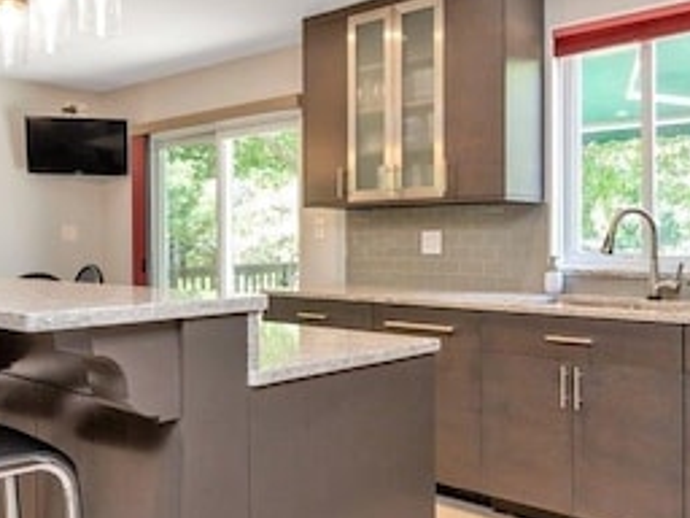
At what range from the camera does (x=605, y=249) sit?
3.10 meters

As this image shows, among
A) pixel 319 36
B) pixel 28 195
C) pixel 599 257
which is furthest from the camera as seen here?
pixel 28 195

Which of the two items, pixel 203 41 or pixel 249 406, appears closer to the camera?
pixel 249 406

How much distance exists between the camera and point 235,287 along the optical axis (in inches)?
210

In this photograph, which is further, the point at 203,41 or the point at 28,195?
the point at 28,195

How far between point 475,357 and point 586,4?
1.67 metres

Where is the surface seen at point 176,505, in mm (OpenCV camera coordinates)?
(-299, 444, 1420)

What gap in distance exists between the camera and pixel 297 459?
1.61 meters

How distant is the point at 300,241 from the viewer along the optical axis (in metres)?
4.79

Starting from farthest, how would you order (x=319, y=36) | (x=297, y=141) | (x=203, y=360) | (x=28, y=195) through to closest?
(x=28, y=195) > (x=297, y=141) > (x=319, y=36) > (x=203, y=360)

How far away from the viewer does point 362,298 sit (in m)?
3.43

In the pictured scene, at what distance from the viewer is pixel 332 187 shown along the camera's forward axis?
405 cm

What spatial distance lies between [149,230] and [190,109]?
102 centimetres

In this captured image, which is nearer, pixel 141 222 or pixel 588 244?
pixel 588 244

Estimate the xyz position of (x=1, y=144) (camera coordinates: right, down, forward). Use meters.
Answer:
(-2.47, -0.84, 5.74)

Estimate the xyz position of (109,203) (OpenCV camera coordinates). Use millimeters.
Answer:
(-1858, -445, 6253)

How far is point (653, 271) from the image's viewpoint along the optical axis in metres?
3.04

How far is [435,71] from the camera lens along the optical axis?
3.54 metres

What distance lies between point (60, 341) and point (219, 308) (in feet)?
0.89

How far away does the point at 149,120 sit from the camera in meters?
5.83

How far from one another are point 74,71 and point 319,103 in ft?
7.71

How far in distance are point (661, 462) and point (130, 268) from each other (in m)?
4.45

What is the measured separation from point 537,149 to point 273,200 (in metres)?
2.08
